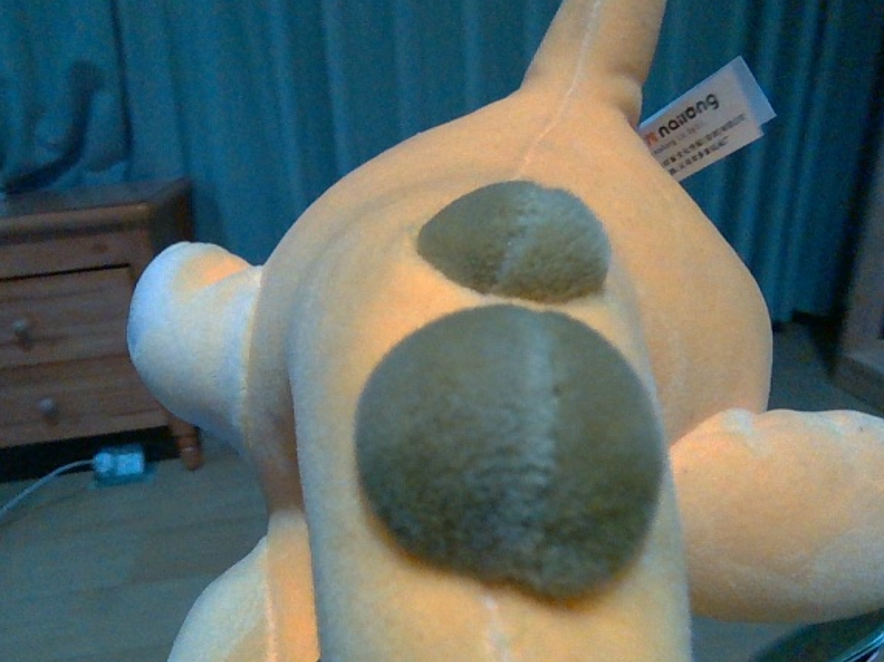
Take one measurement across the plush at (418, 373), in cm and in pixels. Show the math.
Physical size ≈ 13.6 cm
Opposite edges: (153, 389), (770, 353)
Size in the image = √((770 − 153)² + (389 − 353)²) = 618 px
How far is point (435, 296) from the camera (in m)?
0.064
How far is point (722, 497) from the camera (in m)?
0.106
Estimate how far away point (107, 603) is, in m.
0.859
